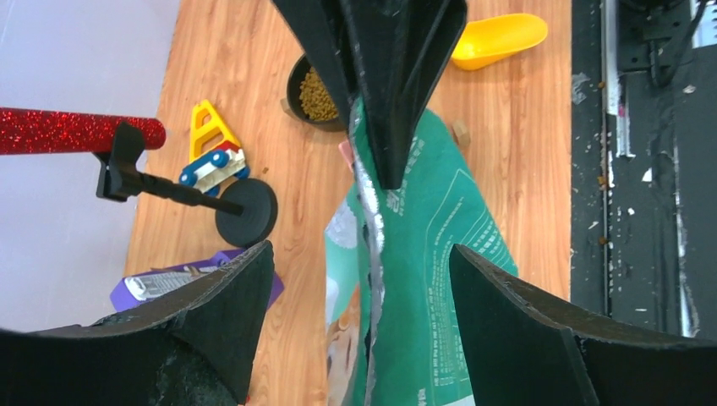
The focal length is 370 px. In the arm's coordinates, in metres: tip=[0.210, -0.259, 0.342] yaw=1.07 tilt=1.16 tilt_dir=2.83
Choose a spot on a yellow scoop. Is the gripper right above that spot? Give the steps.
Yellow scoop: at (501, 35)
Going straight down, the gripper lands at: (465, 279)
Error right in the image ~ 0.063 m
Error up in the image ~ 0.289 m
Image right, in the arm's axes = (cos(yaw), sin(yaw)) = (cos(1.07), sin(1.07)) = (0.480, 0.877)
Image up, in the arm's axes = (-sin(yaw), cos(yaw)) = (-0.877, 0.480)
Move = error right * image right + error up * image up = 0.063 * (0.480, 0.877) + 0.289 * (-0.877, 0.480) = (-0.223, 0.194) m
Target = tip + move = (0.210, -0.259) + (-0.223, 0.194) = (-0.013, -0.065) m
Length of the move = sqrt((-0.223)**2 + 0.194**2) = 0.296 m
Lined up (within 0.02 m)? 0.296 >= 0.02, so no
